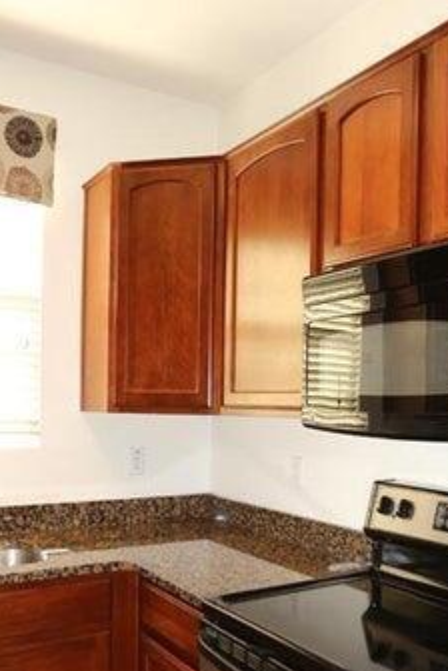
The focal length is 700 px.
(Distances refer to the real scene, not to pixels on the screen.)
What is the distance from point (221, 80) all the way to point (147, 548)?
6.03 feet

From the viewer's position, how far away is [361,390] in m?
1.67

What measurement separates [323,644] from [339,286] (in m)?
0.85

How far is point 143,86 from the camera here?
2.96 metres

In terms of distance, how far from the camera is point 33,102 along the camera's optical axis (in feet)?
9.00

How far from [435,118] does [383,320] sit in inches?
18.3

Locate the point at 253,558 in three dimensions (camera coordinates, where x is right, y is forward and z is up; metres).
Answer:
(0.09, 2.17, -0.72)

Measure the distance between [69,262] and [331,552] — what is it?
148 centimetres

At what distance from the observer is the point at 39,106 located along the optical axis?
2753 mm

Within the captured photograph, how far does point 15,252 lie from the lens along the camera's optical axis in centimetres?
271

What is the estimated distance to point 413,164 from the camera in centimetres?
165

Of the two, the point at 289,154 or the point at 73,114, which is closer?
the point at 289,154

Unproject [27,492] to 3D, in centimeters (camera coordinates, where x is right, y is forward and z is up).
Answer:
(-74, 261, -59)

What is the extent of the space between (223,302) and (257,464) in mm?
683

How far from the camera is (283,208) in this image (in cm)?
215

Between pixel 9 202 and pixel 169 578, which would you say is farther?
pixel 9 202

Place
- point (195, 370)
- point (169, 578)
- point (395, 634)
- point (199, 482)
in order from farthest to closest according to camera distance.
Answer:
point (199, 482) > point (195, 370) > point (169, 578) > point (395, 634)

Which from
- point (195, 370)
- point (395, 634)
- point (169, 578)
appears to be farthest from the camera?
point (195, 370)

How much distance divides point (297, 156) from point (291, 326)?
1.62 feet

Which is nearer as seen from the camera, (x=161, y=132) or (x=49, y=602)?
(x=49, y=602)

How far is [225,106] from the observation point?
3.12 m

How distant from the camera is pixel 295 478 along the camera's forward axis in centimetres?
250

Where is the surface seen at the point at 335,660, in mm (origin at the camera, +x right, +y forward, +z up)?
(215, 1279, -631)
